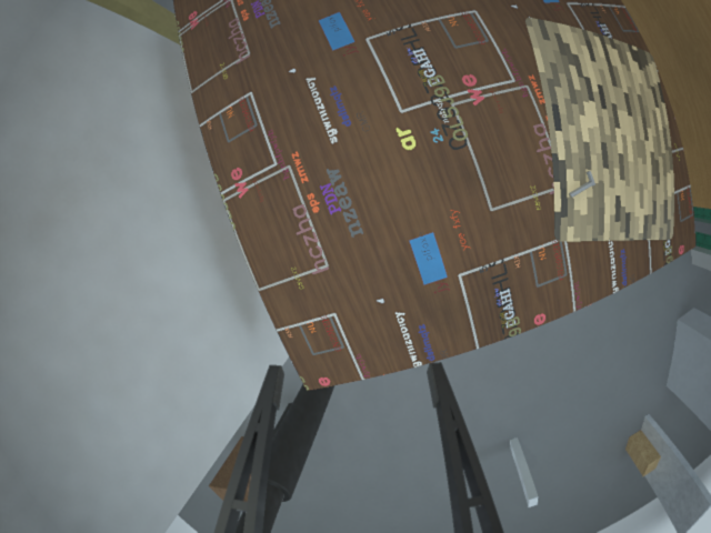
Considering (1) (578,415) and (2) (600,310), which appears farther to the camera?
(1) (578,415)

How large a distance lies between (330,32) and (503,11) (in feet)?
0.697

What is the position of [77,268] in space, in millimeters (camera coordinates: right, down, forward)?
(-277, 2, 194)

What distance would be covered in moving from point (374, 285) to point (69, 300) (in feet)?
1.072

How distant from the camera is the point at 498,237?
0.943ft

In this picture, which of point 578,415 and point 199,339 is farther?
point 578,415

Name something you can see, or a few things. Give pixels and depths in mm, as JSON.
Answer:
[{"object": "hex key", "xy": [584, 185], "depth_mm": 249}]

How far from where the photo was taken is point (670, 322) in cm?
102.8

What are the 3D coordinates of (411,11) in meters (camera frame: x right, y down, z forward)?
(0.065, -0.293, 0.238)

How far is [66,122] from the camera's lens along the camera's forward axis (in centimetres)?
18.4

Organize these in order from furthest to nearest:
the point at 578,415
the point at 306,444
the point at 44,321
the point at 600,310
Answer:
the point at 578,415 → the point at 600,310 → the point at 306,444 → the point at 44,321

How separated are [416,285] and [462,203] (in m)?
0.103

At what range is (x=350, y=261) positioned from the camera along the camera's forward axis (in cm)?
32.0

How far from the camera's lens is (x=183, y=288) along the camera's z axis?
0.343 m

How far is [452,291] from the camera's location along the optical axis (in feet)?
1.016

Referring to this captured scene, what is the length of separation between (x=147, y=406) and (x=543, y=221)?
47.6 centimetres

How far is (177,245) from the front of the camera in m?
0.351

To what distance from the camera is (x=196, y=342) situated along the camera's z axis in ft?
1.092
